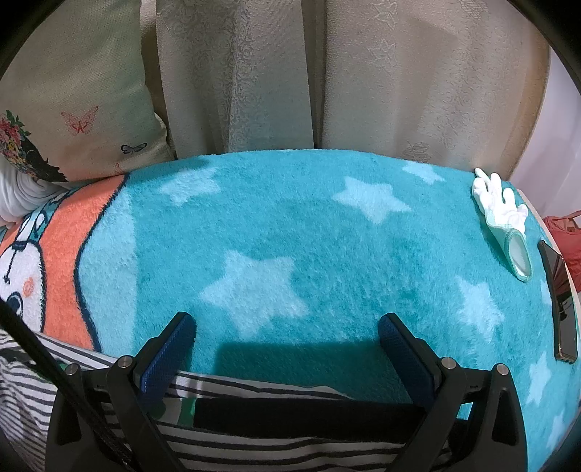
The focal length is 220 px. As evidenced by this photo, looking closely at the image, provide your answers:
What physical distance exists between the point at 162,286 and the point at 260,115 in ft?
0.591

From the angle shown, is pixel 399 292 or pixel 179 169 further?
pixel 179 169

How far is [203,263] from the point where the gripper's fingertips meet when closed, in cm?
6.0

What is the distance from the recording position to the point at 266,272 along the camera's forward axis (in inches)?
5.12

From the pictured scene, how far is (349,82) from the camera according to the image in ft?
0.541

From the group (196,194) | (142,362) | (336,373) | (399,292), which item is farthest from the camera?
(196,194)

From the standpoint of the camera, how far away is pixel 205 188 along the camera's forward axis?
17.3 cm

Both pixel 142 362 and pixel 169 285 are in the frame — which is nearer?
pixel 142 362

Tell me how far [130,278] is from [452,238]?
9.74 inches

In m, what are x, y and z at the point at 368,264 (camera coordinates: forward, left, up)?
(0.133, -0.051, -0.009)

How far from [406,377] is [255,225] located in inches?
4.99

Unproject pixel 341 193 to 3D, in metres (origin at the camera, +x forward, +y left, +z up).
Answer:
(0.170, -0.043, 0.044)

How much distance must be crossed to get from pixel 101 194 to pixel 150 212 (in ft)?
0.309

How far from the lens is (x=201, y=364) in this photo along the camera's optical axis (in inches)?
3.78

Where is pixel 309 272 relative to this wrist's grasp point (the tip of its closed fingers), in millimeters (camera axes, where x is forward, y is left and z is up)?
(1, -12, 23)

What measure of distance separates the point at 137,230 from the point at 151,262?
3.8 cm

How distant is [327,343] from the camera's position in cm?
10.5

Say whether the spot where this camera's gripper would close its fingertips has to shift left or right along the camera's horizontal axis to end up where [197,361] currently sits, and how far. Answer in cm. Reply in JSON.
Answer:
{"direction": "left", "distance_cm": 4.6}

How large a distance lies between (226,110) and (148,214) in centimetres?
13.4

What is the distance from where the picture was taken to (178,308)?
0.115 meters

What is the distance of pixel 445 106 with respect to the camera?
17.4cm

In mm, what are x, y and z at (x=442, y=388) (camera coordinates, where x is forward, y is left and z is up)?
(48, -50, -44)

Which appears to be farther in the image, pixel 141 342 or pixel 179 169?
pixel 179 169

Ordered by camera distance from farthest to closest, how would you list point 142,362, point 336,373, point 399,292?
point 399,292 > point 336,373 > point 142,362

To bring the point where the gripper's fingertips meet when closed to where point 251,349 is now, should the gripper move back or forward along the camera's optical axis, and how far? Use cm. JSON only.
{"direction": "back", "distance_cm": 2.7}

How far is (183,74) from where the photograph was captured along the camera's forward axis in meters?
0.143

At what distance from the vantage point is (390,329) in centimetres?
9.2
